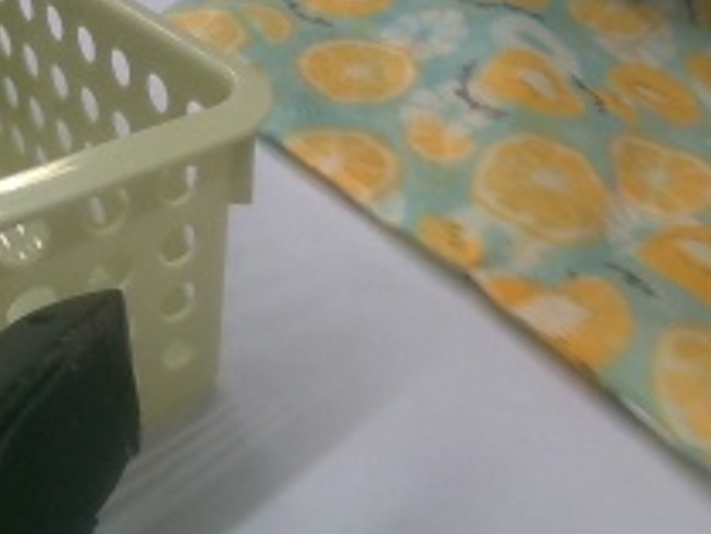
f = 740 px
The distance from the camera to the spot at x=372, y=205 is 26 cm.
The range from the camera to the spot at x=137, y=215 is 14 cm.
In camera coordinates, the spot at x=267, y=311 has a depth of 22 cm.
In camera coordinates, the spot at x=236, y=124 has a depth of 13 cm.
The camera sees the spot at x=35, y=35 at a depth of 20 cm.
